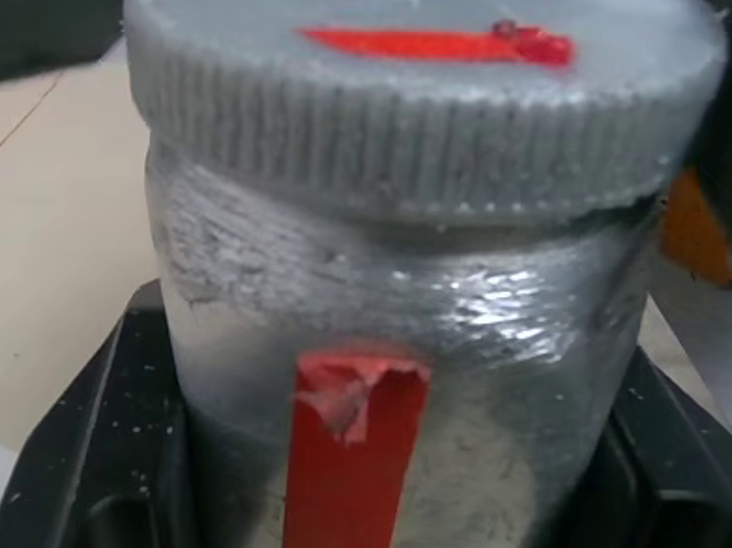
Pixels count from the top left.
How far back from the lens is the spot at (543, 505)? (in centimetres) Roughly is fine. 7 centimetres
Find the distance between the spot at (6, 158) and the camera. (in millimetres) 460 millimetres
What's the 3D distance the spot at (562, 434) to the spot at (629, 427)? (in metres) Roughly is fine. 0.01 metres
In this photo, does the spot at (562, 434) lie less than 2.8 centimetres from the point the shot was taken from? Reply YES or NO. NO
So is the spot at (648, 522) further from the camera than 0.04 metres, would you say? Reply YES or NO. YES
